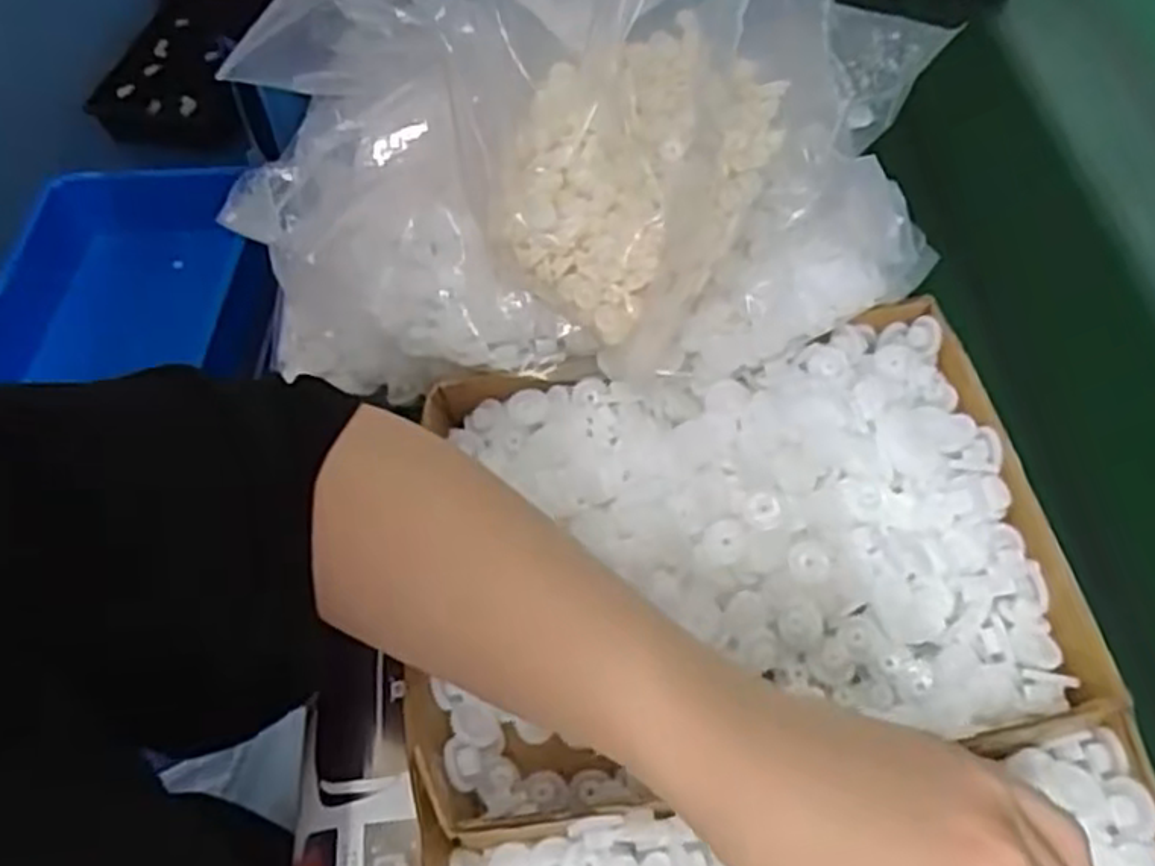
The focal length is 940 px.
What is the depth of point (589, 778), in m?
0.398
